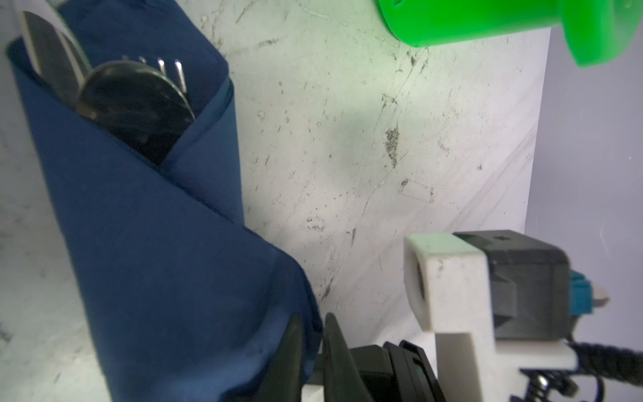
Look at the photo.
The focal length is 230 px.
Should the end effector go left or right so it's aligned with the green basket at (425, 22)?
Right

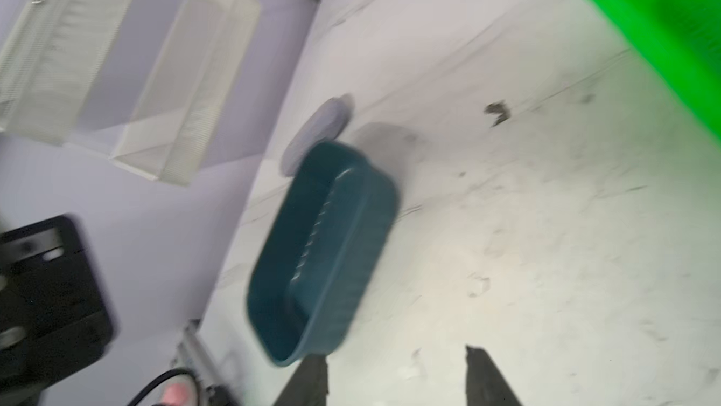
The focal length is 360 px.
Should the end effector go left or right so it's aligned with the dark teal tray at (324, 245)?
Left

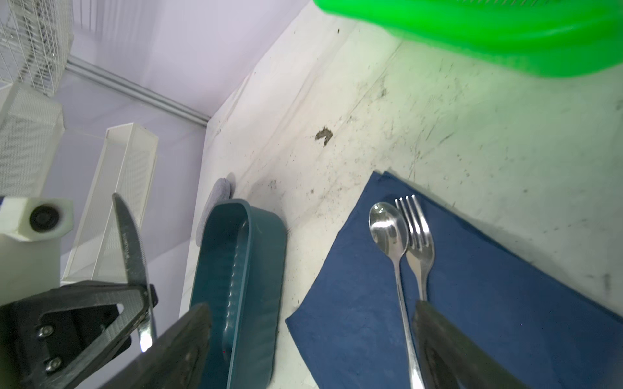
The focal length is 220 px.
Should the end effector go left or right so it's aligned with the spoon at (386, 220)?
Right

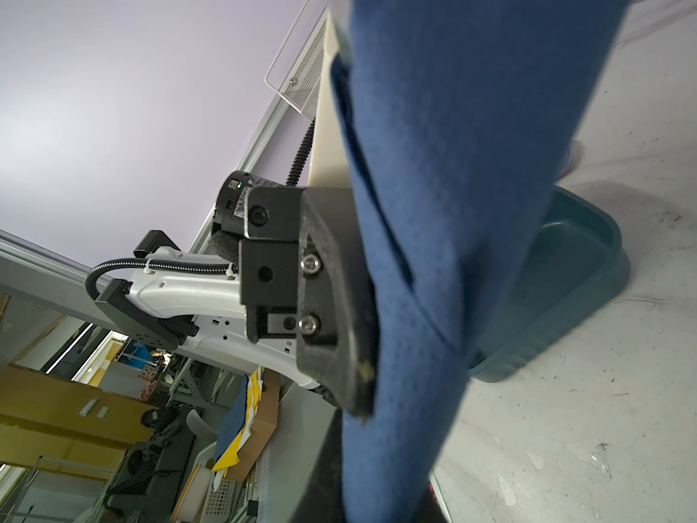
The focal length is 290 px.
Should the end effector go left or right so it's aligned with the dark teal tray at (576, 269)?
Right

